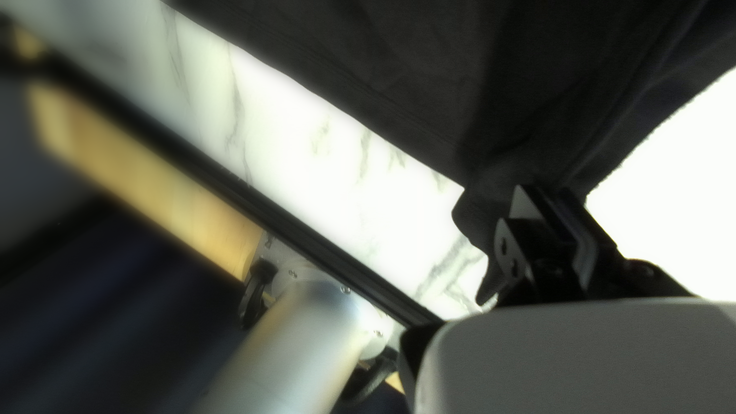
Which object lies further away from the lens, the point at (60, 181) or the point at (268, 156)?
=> point at (60, 181)
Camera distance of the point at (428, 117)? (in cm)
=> 24.1
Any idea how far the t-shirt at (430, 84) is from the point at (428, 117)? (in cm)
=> 1.9
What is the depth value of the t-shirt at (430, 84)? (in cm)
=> 22.9
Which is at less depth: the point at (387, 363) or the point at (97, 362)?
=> point at (387, 363)
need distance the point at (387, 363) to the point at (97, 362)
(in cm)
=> 42.6
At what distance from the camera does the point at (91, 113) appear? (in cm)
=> 40.0
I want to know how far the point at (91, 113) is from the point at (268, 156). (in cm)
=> 21.2
